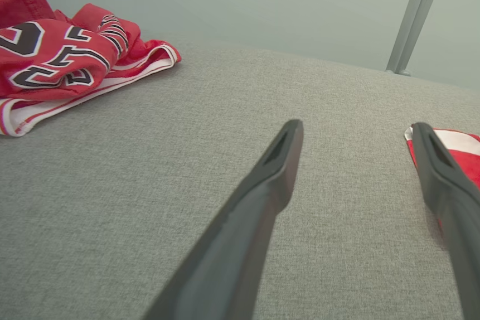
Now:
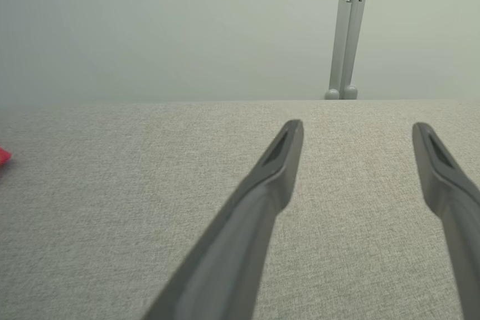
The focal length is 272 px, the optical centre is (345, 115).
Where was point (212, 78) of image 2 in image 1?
[290, 42]
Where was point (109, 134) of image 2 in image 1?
[239, 60]
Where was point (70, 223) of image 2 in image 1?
[227, 105]
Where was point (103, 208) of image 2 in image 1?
[246, 102]
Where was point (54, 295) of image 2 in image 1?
[226, 139]
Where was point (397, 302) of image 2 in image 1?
hidden
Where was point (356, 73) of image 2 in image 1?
[413, 60]
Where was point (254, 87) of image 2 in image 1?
[323, 56]
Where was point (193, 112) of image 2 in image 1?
[293, 59]
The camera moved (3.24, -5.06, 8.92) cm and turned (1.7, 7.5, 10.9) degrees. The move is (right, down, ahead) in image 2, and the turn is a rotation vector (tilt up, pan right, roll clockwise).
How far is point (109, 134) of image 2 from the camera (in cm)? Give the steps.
Match in image 1: (239, 60)
Lens distortion: too large to triangulate
Estimated depth ~ 26.4 cm
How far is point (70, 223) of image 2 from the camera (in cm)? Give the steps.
Match in image 1: (227, 105)
Lens distortion: too large to triangulate
Estimated depth ~ 17.9 cm
